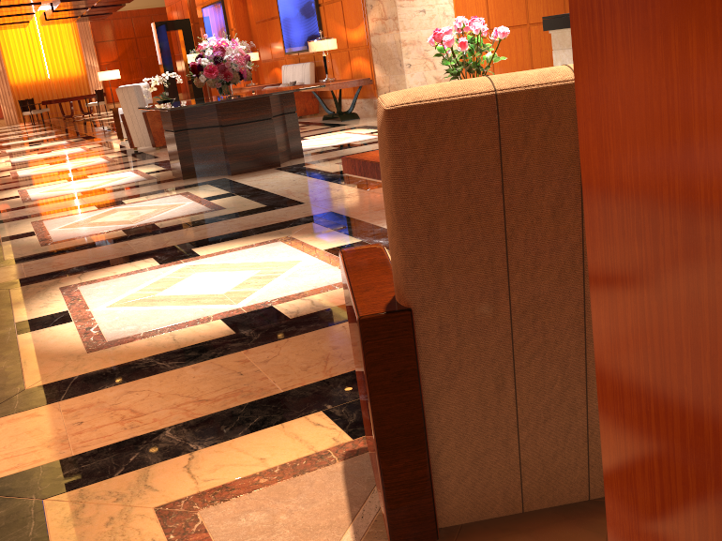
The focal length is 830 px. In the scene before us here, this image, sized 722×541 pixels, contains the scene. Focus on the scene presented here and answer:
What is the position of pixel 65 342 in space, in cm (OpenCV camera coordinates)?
(-126, 31, 360)

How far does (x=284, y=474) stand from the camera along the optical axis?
2.18m

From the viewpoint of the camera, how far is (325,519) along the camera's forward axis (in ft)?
6.37

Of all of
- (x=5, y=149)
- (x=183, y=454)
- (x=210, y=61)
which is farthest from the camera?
(x=5, y=149)

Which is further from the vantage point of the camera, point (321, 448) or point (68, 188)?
point (68, 188)

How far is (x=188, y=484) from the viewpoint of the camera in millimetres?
2213

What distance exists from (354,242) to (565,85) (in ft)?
10.8

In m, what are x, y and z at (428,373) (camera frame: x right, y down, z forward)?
(0.13, 0.20, 1.60)

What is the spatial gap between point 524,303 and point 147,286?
3144 millimetres

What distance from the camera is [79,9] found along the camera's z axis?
1000 inches

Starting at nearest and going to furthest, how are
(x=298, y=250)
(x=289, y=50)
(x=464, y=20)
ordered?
(x=464, y=20)
(x=298, y=250)
(x=289, y=50)

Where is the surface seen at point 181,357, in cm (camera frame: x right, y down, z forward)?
(-68, 33, 320)

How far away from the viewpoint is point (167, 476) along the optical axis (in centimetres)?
227

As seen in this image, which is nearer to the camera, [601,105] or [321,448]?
[601,105]

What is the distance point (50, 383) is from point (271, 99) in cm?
584

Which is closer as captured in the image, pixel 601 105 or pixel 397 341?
pixel 601 105

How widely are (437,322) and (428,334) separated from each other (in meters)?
0.03

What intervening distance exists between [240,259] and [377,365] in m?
3.20

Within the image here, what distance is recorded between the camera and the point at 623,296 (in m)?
0.95

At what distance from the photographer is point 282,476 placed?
2.17m

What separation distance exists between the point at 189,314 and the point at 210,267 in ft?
2.81

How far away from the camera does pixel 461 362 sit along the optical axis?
1.60 m

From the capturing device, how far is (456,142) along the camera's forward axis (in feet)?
4.69
